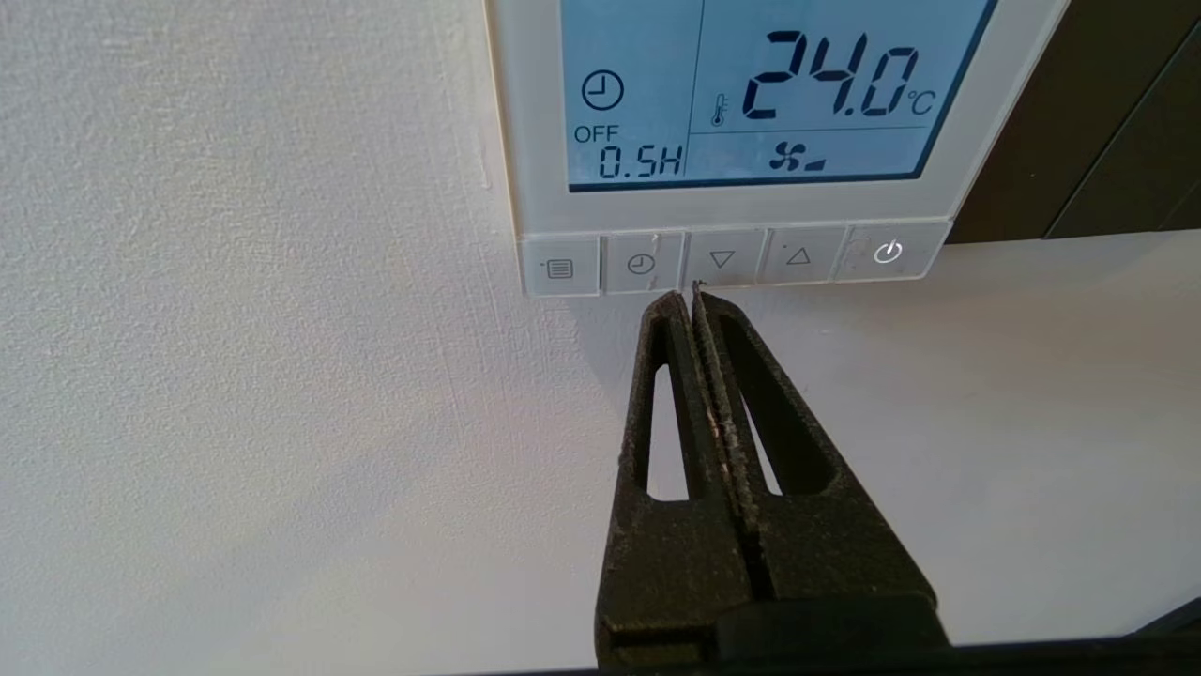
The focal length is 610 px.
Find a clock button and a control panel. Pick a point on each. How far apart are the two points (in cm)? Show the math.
Clock button: at (642, 264), depth: about 11.5 cm
Control panel: at (752, 210), depth: about 10.8 cm
Gap across the image: about 2.1 cm
Depth gap = 11.5 - 10.8 = 0.7 cm
Straight-line distance = sqrt(gap across the image^2 + depth gap^2) = sqrt(2.1^2 + 0.7^2) = 2.2 cm
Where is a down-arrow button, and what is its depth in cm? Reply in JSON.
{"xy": [722, 260], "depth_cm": 11.6}
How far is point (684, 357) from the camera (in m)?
0.105
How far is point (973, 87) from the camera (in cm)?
9.4
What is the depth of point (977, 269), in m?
0.150
